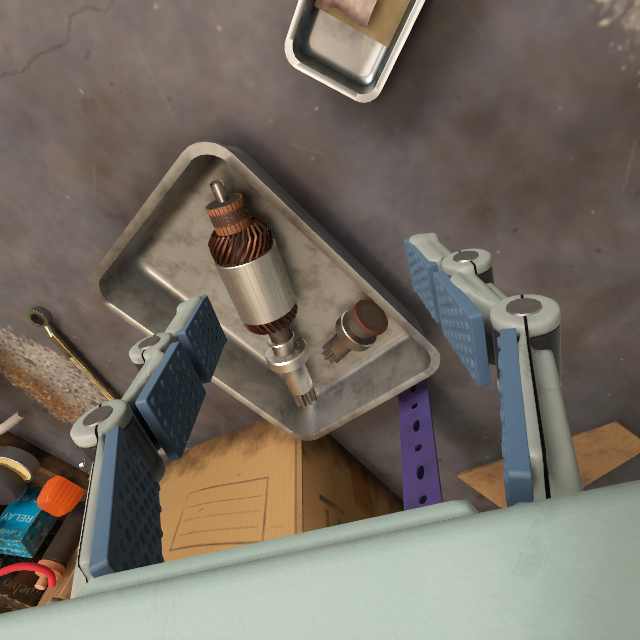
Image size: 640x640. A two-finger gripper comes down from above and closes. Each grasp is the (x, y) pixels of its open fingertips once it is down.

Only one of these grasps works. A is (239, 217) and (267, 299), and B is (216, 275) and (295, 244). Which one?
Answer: B

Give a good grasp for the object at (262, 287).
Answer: [[214, 263], [291, 246]]

